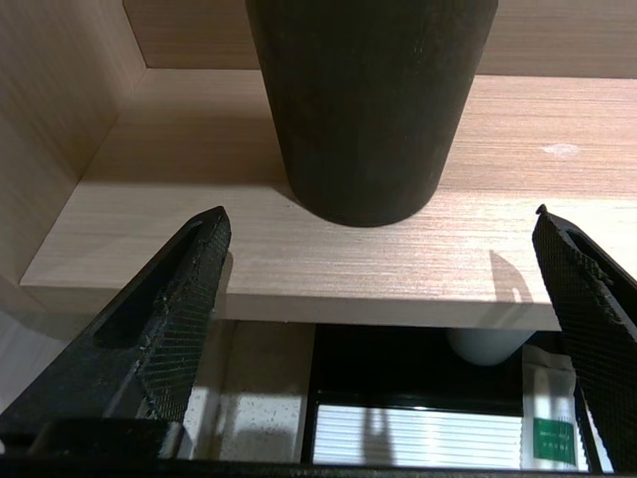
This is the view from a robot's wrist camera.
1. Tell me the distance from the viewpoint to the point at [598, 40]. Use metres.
I'd say 0.196 m.
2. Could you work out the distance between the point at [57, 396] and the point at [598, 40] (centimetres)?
24.6 cm
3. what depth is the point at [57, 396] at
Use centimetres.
That's 6.4 cm.
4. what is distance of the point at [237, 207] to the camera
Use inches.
6.2 in, roughly.
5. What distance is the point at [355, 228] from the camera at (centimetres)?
That's 15.0 cm.
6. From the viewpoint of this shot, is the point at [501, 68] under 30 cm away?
Yes.
